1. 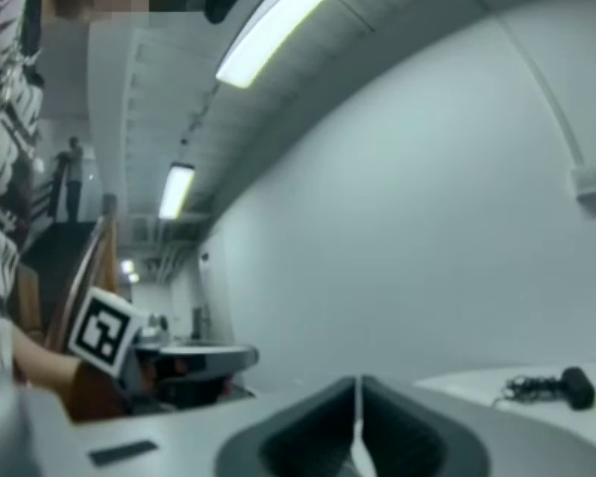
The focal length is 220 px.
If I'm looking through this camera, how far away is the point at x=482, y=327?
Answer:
Roughly 57.4 cm.
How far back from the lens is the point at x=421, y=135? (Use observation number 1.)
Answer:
Roughly 82.8 cm.
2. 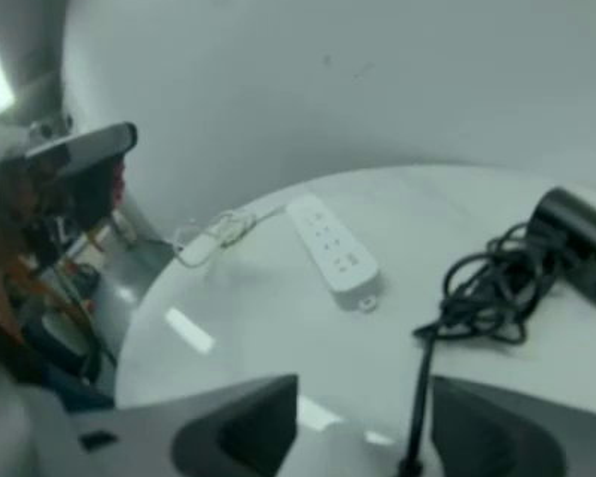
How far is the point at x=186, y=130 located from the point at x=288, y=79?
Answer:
Roughly 53.6 cm.
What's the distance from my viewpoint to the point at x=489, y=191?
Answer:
Roughly 24.6 cm.
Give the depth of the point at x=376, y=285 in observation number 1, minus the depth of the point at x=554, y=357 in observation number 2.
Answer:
88.9 cm.
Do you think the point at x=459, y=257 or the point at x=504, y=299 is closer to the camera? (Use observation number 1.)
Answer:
The point at x=504, y=299.
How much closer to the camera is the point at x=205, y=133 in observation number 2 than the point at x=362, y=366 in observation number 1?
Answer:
22.8 cm.
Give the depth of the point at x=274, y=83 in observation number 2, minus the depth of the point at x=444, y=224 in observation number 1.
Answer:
-22.9 cm.
